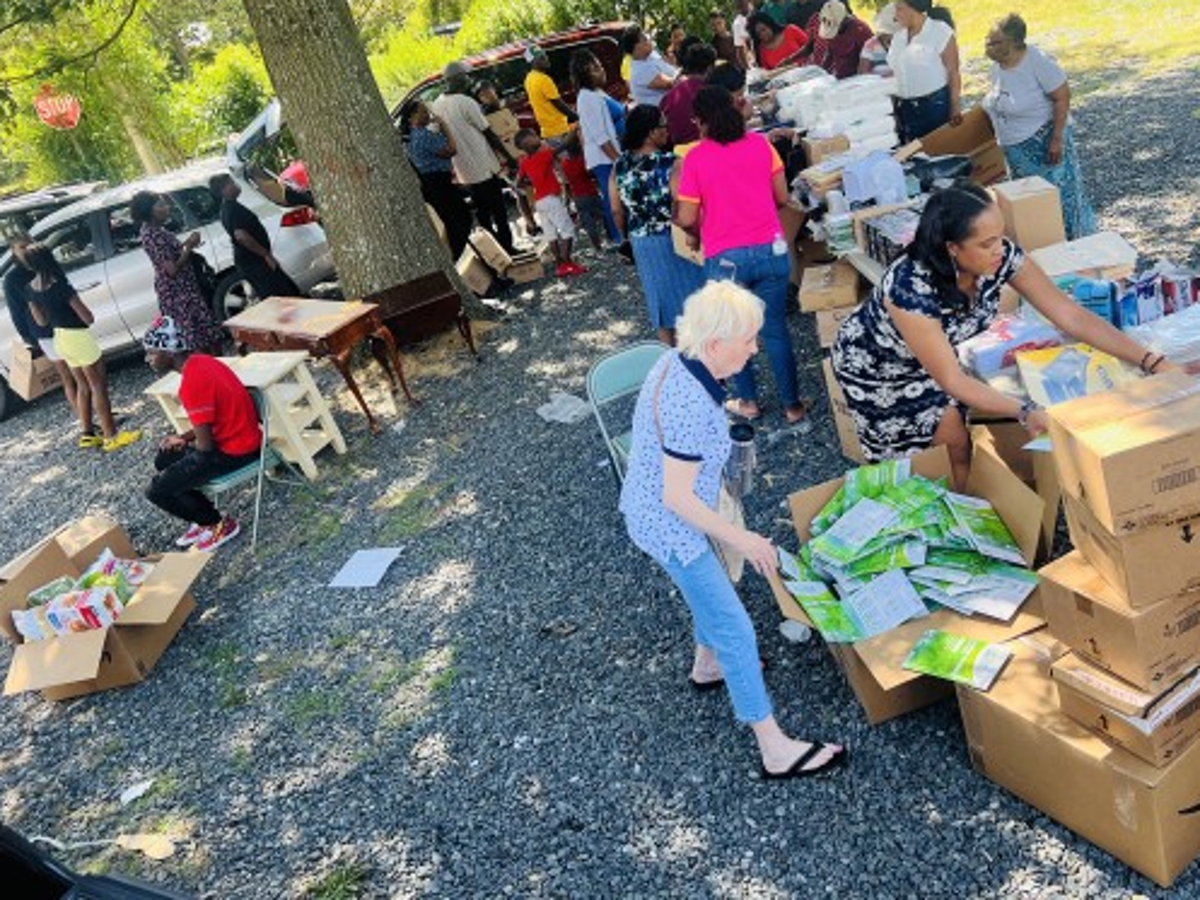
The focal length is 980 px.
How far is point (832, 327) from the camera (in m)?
5.60
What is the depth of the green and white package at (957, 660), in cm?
310.4
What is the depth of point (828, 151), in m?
6.34
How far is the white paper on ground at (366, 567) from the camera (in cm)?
536.3
